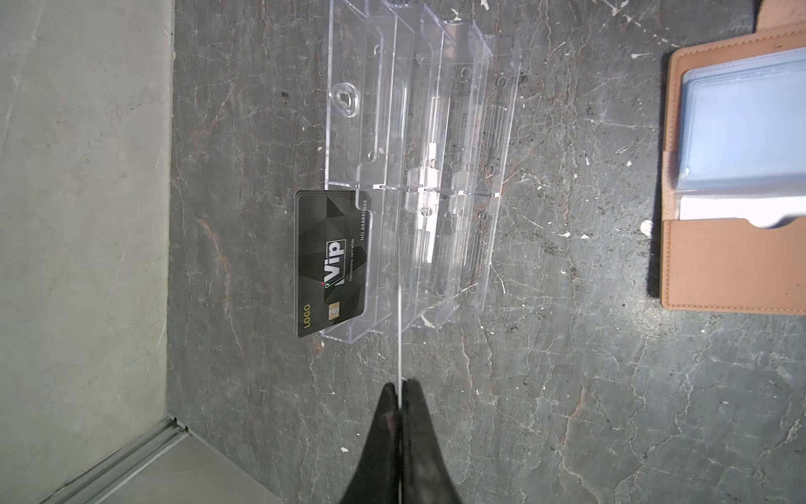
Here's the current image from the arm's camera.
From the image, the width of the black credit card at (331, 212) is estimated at 4.8 cm.
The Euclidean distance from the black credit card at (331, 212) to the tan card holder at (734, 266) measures 26.2 cm.
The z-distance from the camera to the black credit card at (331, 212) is 17.9 cm.
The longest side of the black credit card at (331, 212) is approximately 8.7 cm.
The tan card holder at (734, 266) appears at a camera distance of 18.2 cm.
